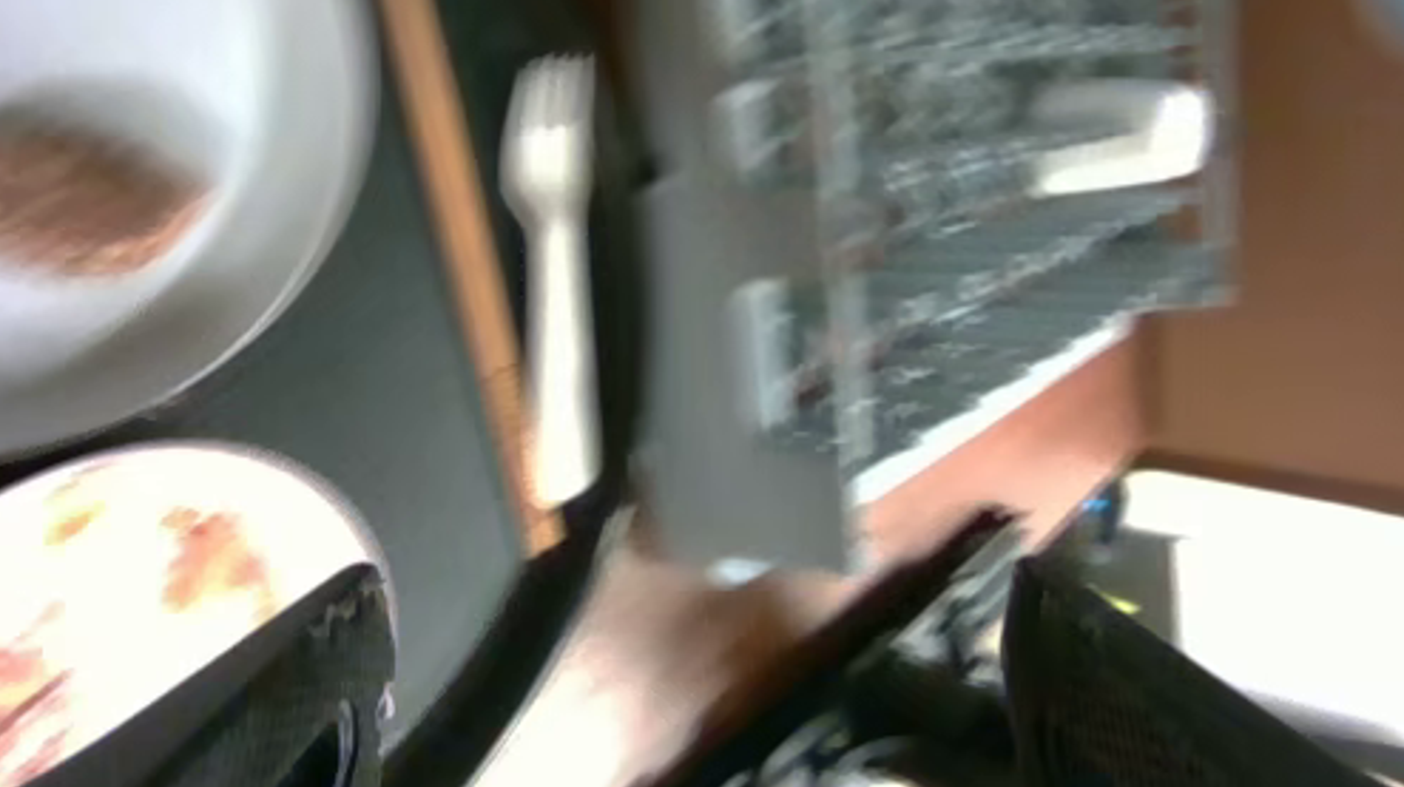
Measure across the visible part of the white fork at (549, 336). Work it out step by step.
Actual span ≈ 16.3 cm
Edge pixels: (546, 58), (552, 504)
Apparent span = √((552 - 546)² + (504 - 58)²) = 446 px
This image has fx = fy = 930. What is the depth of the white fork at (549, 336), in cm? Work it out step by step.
Depth = focal length · actual span / apparent span = 930 · 16.3 / 446 = 34.0 cm
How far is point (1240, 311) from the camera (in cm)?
74.6
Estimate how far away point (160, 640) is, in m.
0.23
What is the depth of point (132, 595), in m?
0.23
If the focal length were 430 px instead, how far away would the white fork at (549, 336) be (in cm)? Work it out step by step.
Depth = focal length · actual span / apparent span = 430 · 16.3 / 446 = 15.7 cm
